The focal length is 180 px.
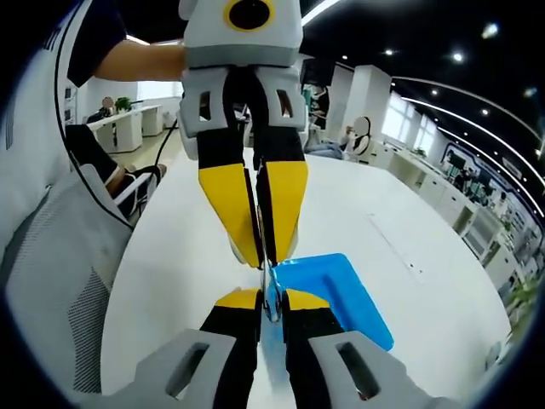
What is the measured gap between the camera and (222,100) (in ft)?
0.28

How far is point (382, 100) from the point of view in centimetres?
332.5

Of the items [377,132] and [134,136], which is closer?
[134,136]

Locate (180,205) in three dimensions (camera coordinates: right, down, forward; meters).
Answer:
(-0.207, -0.006, 0.360)

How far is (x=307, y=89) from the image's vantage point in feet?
5.50

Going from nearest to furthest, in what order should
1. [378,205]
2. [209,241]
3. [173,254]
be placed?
[173,254] < [209,241] < [378,205]

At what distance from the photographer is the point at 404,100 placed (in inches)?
145.18

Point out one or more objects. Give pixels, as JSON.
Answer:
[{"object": "tweezers", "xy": [270, 285]}]

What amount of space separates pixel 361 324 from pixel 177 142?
11.942 feet

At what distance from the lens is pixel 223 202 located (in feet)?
0.24

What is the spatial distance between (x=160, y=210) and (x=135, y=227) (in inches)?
2.85

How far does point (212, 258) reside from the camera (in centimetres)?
27.0

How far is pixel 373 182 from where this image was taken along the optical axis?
28.83 inches

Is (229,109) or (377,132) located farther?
(377,132)

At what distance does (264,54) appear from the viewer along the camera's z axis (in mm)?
86

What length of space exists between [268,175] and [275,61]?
0.09m

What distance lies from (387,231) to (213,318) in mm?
499

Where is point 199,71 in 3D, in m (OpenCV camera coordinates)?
(-0.049, -0.090, 0.085)
